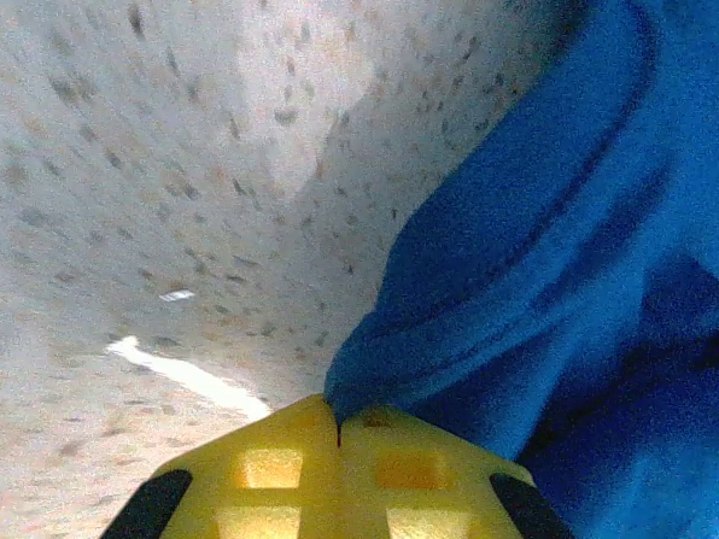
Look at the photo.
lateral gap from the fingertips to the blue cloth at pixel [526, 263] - 2 inches right
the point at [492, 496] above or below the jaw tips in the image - Below
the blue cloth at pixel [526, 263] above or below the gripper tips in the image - Above
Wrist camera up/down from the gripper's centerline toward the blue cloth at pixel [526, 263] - Up
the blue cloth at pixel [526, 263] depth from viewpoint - 4 inches
